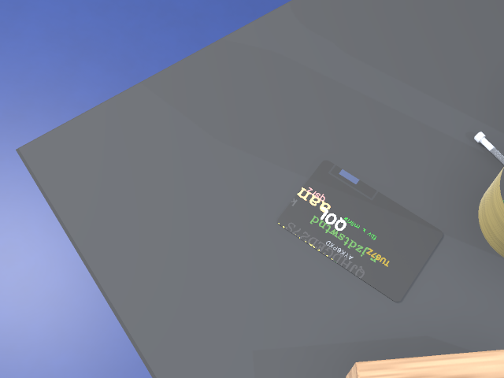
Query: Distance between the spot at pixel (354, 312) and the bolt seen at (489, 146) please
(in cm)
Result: 13.9
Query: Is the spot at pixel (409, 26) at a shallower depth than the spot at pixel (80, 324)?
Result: Yes.
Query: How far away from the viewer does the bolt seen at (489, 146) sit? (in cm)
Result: 42.2
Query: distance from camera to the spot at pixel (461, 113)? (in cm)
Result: 43.9
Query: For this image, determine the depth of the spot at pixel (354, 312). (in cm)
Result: 38.2
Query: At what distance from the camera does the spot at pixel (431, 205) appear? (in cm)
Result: 41.0
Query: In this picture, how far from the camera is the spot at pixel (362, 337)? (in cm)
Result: 37.5
